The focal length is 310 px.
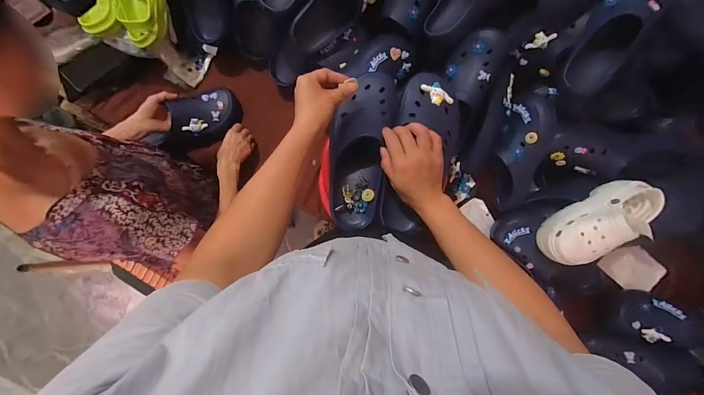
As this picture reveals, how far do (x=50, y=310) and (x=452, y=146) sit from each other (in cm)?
198.7

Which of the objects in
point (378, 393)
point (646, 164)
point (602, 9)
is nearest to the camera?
point (378, 393)

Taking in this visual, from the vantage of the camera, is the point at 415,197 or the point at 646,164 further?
the point at 646,164

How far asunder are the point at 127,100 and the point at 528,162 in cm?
109.0

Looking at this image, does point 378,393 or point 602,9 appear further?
point 602,9

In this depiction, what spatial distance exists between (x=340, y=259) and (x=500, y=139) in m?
0.654

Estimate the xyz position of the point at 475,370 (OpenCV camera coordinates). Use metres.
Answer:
(0.081, 0.114, 0.203)

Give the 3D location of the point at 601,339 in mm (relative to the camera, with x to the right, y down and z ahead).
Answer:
(615, 351, 762)

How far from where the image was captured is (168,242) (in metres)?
0.516

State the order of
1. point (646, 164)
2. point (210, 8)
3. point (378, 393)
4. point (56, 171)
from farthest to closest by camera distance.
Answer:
point (646, 164)
point (210, 8)
point (56, 171)
point (378, 393)

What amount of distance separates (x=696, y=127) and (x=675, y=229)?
268 millimetres

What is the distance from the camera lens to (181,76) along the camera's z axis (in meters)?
0.846

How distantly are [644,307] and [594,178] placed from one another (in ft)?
1.213

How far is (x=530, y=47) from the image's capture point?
71.9 cm

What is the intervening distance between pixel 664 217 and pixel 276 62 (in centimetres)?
112.3

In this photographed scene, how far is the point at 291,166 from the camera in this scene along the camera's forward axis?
422 millimetres

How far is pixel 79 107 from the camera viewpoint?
2.924 ft

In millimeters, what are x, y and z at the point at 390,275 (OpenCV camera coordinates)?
(34, 70, 277)

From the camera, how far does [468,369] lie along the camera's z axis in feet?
0.668

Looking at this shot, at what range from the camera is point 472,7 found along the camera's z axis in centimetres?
66.3

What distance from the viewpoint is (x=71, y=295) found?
137.6 cm

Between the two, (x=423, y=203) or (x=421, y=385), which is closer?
(x=421, y=385)

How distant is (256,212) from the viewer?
0.395 metres
